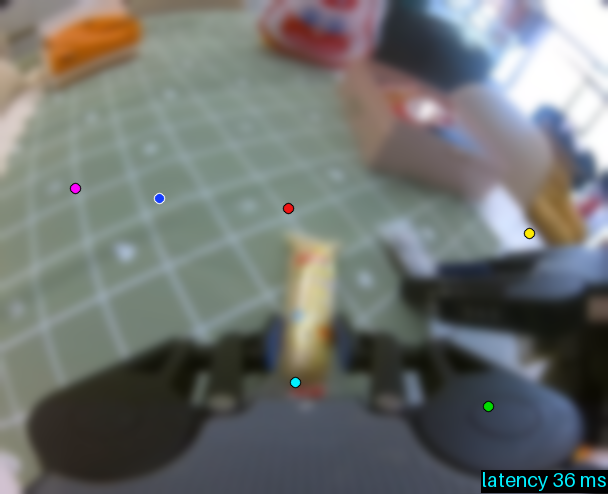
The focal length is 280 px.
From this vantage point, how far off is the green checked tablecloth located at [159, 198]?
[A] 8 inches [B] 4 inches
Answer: [A] 8 inches
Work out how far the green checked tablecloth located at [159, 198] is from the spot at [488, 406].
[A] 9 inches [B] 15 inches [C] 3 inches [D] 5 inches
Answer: [A] 9 inches
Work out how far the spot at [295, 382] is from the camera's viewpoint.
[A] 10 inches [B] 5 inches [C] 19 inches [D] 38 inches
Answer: [B] 5 inches
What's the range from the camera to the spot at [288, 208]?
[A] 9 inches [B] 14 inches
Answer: [A] 9 inches
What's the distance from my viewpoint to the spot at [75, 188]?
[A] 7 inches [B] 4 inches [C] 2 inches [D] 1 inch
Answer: [A] 7 inches
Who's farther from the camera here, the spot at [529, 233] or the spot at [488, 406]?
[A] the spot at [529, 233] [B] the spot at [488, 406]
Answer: [A] the spot at [529, 233]
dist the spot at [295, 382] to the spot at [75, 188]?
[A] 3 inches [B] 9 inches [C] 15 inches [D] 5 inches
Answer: [B] 9 inches
